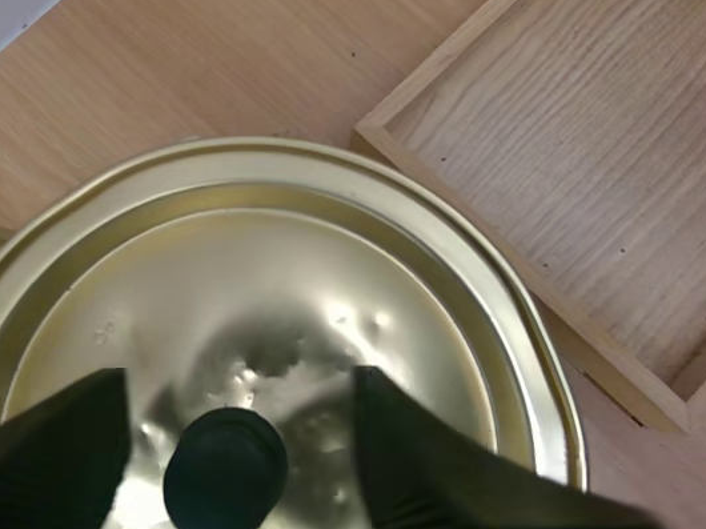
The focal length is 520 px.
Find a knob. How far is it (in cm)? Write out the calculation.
Position in the image: (227, 473)
Endpoints: (178, 442), (270, 511)
Span in the image = √((270 - 178)² + (511 - 442)²) = 115 px
True span ≈ 2.4 cm
Distance = focal length · true span / span in the image = 520 · 2.4 / 115 = 10.9 cm
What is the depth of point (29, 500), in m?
0.078
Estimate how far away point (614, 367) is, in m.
0.180
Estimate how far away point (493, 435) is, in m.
0.133
